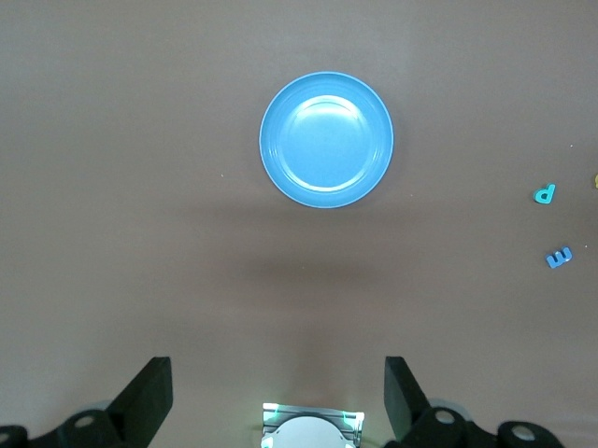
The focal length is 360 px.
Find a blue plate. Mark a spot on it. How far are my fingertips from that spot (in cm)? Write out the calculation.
Where the fingertips would meet: at (279, 364), depth: about 16.4 cm
Blue plate: at (326, 140), depth: about 55.1 cm
Forward = object depth - fingertip depth = 55.1 - 16.4 = 38.7 cm
Right of the fingertips: about 4.8 cm
Down from the fingertips: about -19.6 cm
Total distance = sqrt(forward^2 + right^2 + down^2) = sqrt(38.7^2 + 4.8^2 + (-19.6)^2) = 43.6 cm
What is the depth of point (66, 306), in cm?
65.3
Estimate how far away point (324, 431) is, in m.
0.659
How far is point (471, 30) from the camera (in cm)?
50.5
